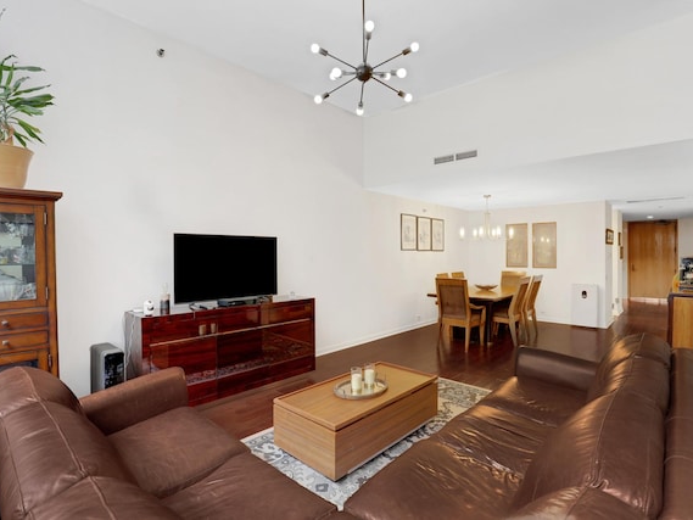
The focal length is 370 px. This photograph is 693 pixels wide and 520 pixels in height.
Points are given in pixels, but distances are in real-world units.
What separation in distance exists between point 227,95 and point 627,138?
3974 mm

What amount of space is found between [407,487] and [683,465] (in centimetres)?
87

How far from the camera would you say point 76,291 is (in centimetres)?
302

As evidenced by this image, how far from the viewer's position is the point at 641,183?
17.0 ft

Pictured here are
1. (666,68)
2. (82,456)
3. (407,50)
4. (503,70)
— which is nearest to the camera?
(82,456)

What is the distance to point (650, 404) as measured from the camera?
1310 millimetres

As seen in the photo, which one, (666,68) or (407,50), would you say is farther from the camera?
(666,68)

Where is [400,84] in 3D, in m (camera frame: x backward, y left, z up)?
(-4.44, -0.63, 2.08)

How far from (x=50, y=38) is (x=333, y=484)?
3818 mm

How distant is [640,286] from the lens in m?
10.7

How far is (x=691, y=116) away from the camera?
3.22 m

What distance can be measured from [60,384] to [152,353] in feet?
4.80

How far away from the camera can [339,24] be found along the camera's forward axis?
10.8ft

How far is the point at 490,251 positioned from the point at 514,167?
4103mm

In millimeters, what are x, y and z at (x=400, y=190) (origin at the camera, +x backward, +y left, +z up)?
(-5877, -836, 1090)

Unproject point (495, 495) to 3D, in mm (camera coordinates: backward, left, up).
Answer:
(-1450, -571, -905)

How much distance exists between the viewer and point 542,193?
5936 mm

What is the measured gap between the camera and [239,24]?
10.9 feet

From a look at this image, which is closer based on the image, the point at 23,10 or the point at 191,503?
the point at 191,503

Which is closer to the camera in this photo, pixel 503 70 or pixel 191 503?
pixel 191 503

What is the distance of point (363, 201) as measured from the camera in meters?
5.69

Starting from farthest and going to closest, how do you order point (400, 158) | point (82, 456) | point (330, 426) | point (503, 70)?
point (400, 158)
point (503, 70)
point (330, 426)
point (82, 456)

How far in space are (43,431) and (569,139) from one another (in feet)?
14.8
